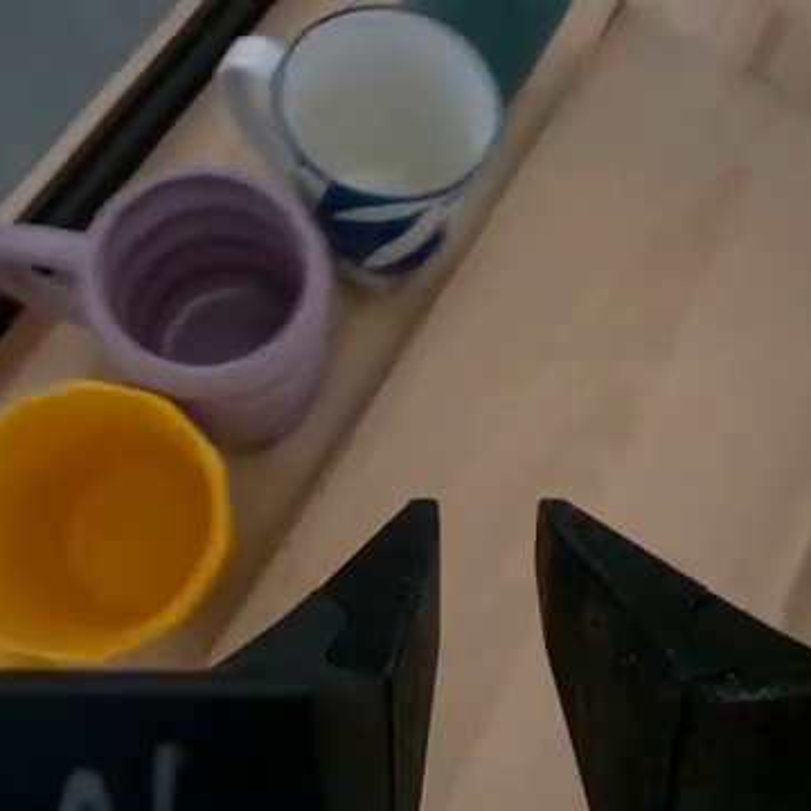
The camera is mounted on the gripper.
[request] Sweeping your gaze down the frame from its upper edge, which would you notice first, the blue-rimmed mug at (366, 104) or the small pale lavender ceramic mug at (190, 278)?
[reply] the blue-rimmed mug
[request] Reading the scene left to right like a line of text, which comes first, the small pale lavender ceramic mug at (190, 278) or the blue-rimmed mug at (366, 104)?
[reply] the small pale lavender ceramic mug
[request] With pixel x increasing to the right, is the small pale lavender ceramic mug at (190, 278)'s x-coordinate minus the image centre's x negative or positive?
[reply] negative
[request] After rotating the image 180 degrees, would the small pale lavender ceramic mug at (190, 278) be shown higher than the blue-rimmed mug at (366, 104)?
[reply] yes
